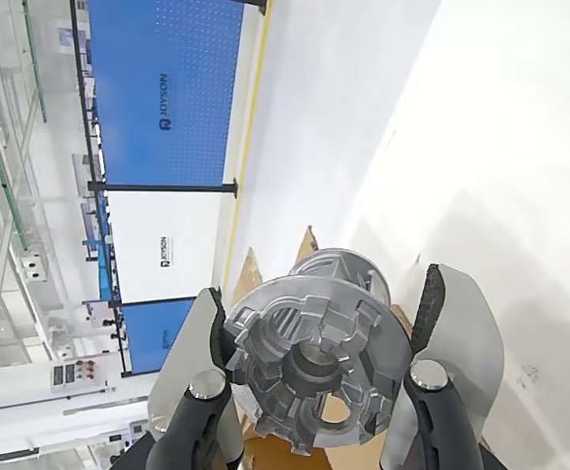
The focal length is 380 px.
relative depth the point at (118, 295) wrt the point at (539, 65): 361.9 centimeters
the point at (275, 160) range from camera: 262.2 centimeters
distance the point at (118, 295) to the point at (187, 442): 421.2 centimeters
